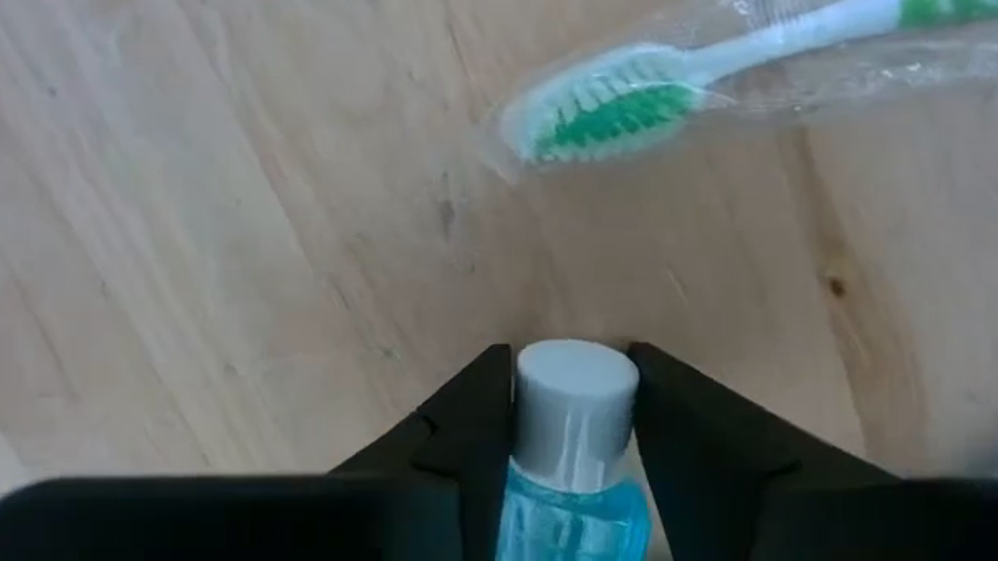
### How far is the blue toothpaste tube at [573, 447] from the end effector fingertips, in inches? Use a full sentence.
The blue toothpaste tube at [573, 447] is located 0.9 in from the end effector's fingertips.

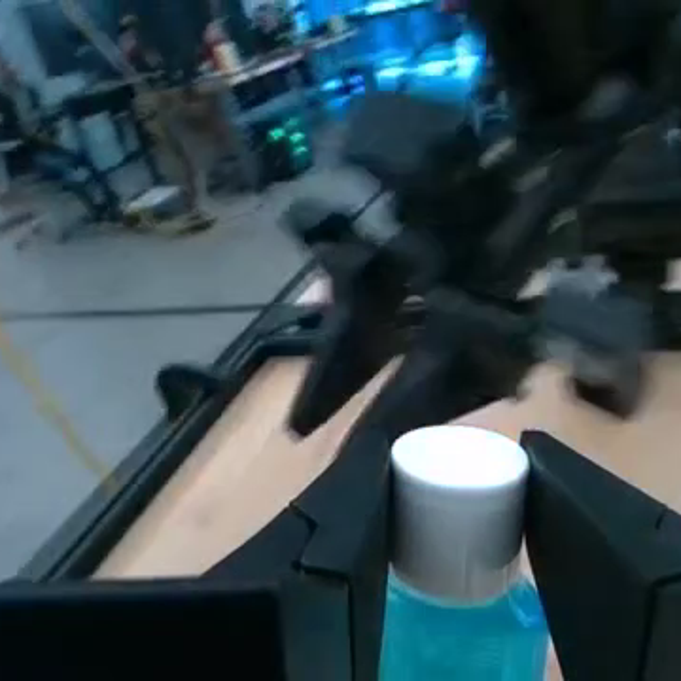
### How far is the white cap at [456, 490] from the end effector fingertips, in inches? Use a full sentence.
The white cap at [456, 490] is located 0.8 in from the end effector's fingertips.

